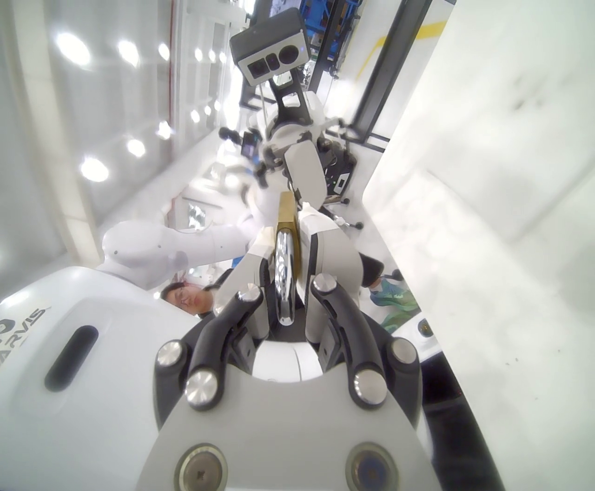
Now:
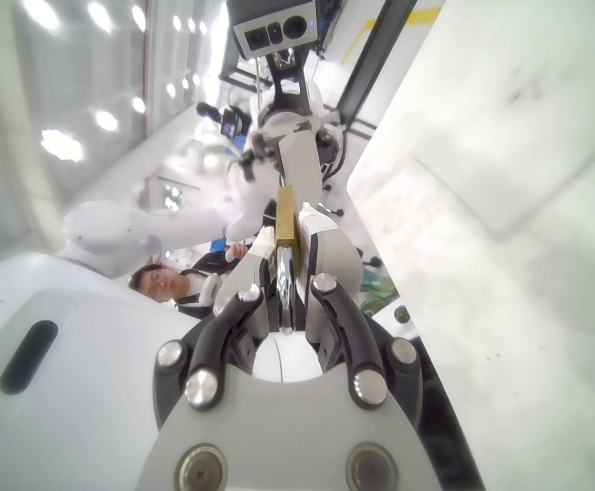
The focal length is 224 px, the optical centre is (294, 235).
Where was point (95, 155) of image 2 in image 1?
[125, 179]
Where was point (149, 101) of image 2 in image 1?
[175, 127]
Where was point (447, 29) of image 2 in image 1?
[450, 43]
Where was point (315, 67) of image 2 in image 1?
[330, 86]
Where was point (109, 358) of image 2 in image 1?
[140, 360]
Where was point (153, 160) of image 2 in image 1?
[179, 182]
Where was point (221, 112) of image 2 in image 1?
[241, 135]
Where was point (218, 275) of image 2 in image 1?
hidden
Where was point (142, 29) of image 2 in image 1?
[167, 63]
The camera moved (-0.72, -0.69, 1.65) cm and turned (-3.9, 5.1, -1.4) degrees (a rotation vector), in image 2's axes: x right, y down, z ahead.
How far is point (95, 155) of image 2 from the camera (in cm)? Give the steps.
In image 1: (125, 179)
Lens distortion: too large to triangulate
Depth ≈ 367.5 cm
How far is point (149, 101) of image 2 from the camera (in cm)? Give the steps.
In image 1: (175, 127)
Lens distortion: too large to triangulate
Depth ≈ 425.5 cm
